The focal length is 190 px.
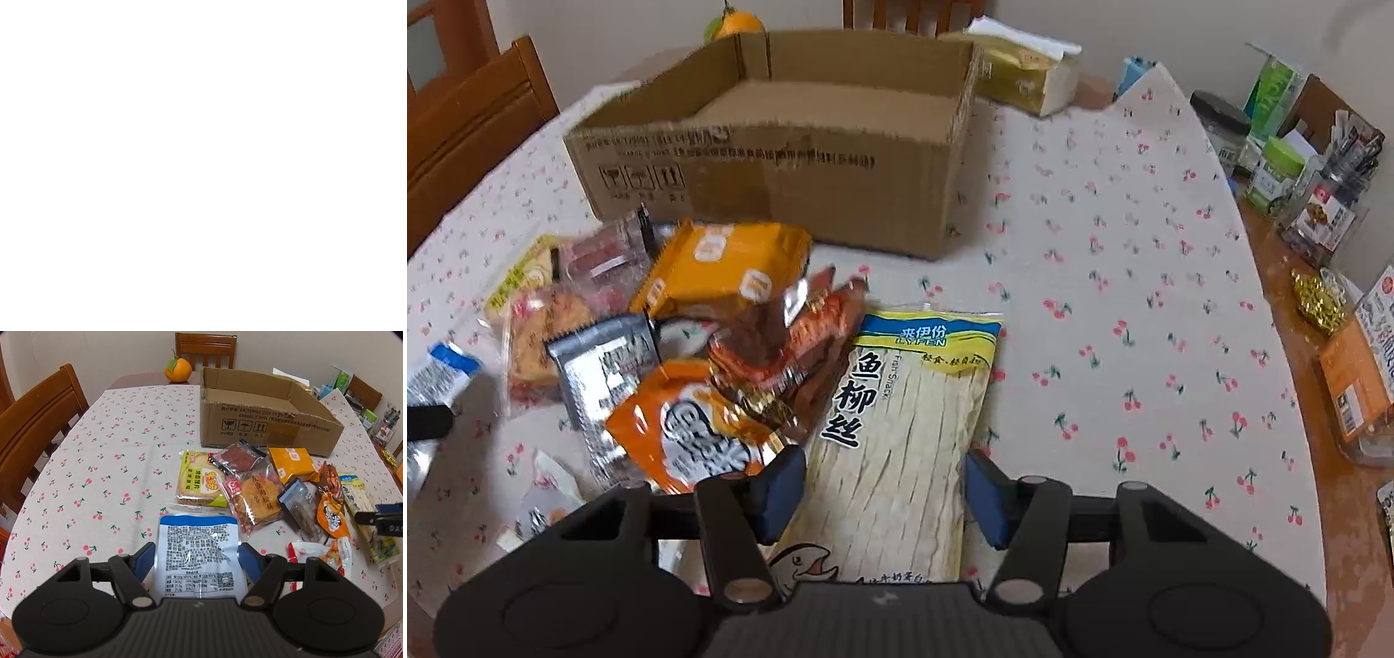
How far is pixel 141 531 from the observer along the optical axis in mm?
200

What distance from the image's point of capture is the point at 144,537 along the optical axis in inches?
7.69

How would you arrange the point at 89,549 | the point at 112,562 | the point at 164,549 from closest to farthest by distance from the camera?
the point at 112,562 < the point at 164,549 < the point at 89,549

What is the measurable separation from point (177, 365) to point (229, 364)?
79.3 cm

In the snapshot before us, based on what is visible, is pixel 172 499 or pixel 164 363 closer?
pixel 172 499

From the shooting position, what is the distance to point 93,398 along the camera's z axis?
120.7 cm

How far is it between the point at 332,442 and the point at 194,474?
26.1cm

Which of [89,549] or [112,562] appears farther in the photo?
[89,549]

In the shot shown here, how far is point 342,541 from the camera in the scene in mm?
183

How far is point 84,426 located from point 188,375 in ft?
1.098

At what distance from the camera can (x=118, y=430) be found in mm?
322

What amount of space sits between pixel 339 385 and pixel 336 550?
1.322 m

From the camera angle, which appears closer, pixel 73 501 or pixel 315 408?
pixel 73 501

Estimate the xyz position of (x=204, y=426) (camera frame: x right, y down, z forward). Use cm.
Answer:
(0.4, -9.8, 26.3)

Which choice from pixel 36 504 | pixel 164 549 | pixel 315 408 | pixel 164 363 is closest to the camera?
pixel 164 549

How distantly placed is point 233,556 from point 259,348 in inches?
55.41

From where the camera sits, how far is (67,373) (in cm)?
34.3

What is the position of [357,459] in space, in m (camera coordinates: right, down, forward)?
(0.359, -0.083, 0.323)

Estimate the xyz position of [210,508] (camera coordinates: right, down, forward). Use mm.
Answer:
(10, 16, 222)

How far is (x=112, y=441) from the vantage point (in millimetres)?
302

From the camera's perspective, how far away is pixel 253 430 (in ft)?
0.876

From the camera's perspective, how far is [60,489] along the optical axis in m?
0.230

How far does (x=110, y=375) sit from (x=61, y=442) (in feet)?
3.777
